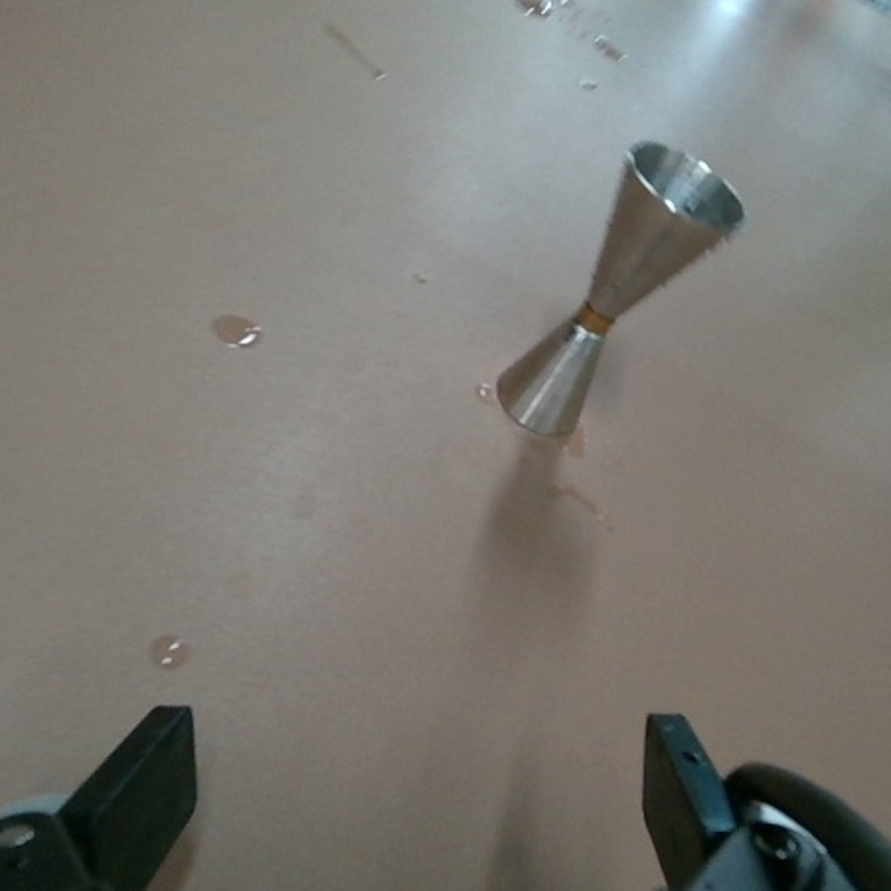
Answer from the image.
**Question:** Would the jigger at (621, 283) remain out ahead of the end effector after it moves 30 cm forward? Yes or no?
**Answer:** no

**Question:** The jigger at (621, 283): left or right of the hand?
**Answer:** right

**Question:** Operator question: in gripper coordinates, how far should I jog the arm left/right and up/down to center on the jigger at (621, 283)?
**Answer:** right 6.6 cm and up 11.6 cm

